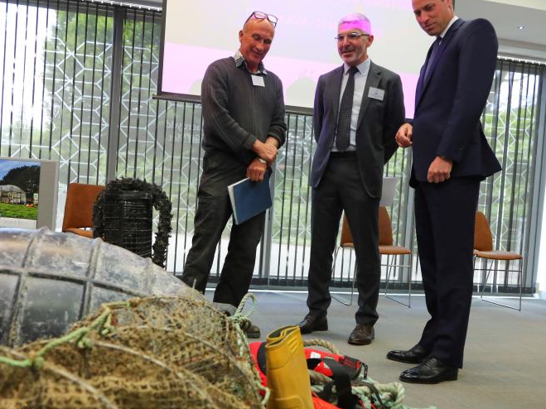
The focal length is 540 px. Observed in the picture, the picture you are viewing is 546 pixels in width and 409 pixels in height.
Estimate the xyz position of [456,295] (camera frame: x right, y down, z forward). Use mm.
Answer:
(726, 366, 2222)

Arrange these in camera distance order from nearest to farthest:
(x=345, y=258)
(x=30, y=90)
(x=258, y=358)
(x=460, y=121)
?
(x=258, y=358) → (x=460, y=121) → (x=30, y=90) → (x=345, y=258)

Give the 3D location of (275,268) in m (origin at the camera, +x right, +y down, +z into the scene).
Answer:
(0.02, 0.63, 5.34)

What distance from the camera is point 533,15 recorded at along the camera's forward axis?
5088mm

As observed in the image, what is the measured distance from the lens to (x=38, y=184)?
3.09 meters

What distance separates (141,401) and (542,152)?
649 cm

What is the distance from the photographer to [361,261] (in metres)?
2.82

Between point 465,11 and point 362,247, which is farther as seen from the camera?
point 465,11

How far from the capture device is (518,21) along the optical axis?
17.3ft

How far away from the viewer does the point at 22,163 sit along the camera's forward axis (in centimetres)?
308

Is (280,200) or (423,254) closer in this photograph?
(423,254)

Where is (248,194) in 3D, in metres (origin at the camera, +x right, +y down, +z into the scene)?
(-0.12, -0.05, 2.64)

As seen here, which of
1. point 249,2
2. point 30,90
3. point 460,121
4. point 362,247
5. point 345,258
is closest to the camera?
point 460,121

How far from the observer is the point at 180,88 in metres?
3.72

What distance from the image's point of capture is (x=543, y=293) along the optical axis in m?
6.24

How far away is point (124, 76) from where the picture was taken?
4.87 metres

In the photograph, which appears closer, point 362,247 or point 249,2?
point 362,247

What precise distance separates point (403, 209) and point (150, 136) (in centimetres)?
272

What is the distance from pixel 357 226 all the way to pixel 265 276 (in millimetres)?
2560

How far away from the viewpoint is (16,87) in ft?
15.0

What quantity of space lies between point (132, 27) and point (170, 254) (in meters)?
2.13

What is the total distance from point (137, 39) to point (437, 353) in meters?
3.89

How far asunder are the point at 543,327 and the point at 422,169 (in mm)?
2563
